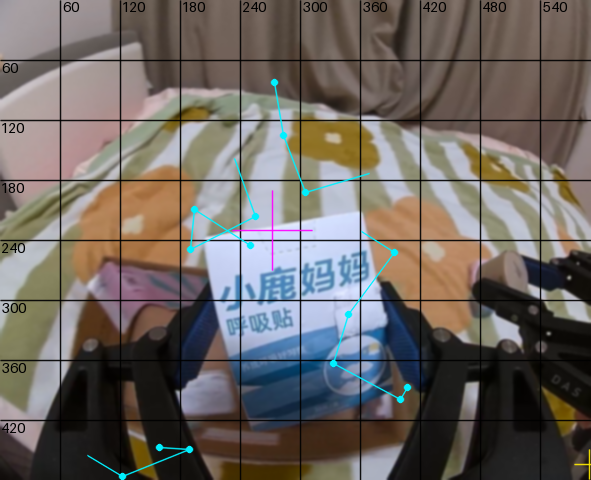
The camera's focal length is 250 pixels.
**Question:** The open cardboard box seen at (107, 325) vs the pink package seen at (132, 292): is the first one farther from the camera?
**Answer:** No

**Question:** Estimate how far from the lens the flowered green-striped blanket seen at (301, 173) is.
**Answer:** 20 inches

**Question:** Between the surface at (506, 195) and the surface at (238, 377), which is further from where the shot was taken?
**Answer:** The surface at (506, 195)

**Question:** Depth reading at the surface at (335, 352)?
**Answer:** 4 inches

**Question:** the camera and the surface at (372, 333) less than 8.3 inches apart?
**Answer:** Yes

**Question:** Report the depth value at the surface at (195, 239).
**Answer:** 16 inches

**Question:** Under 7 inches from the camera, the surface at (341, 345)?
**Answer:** Yes

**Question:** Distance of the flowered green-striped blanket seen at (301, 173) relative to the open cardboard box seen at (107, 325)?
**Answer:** 17 inches

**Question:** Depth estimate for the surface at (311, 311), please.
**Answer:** 4 inches

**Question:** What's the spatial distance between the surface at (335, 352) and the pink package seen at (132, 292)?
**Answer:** 12 inches

